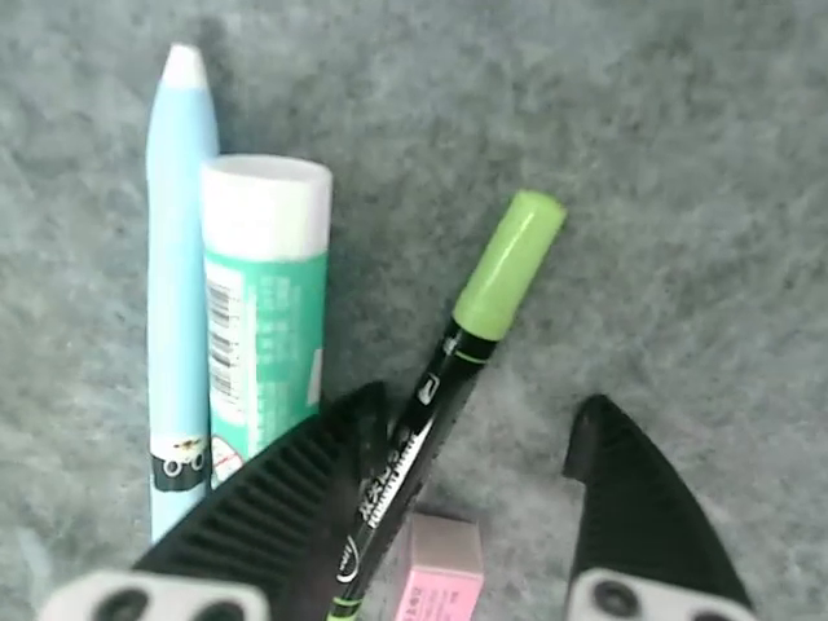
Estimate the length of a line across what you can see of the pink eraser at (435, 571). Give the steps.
Real size: about 1.5 cm
Edges: (408, 567), (482, 578)
Apparent size = sqrt((482 - 408)^2 + (578 - 567)^2) = 75 px
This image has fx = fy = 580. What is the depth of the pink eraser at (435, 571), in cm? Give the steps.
Depth = focal length * real size / apparent size = 580 * 1.5 / 75 = 11.6 cm
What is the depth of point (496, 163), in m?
0.095
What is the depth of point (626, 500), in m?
0.093
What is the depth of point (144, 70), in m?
0.093
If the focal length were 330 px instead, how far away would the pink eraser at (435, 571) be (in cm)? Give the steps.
Depth = focal length * real size / apparent size = 330 * 1.5 / 75 = 6.6 cm
